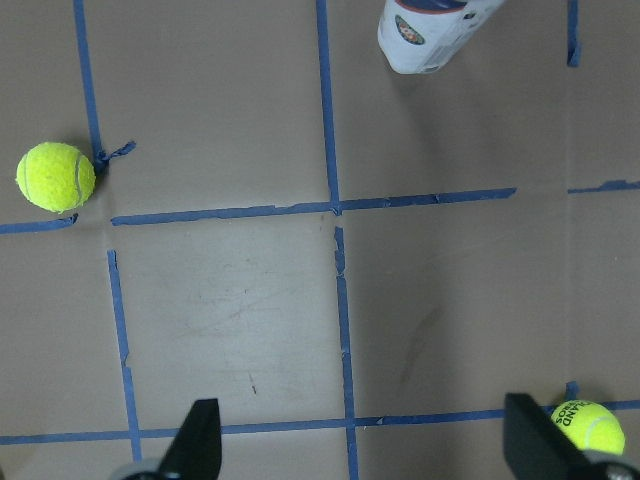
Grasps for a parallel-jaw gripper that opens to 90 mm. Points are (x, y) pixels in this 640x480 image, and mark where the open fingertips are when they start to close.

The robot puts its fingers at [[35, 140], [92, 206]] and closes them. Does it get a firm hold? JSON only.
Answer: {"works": true}

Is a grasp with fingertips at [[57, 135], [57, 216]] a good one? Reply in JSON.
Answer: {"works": true}

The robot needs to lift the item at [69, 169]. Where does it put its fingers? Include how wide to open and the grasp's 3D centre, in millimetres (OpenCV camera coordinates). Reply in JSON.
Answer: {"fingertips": [[57, 131], [64, 220]], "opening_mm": 86, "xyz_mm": [-255, -61, 447]}

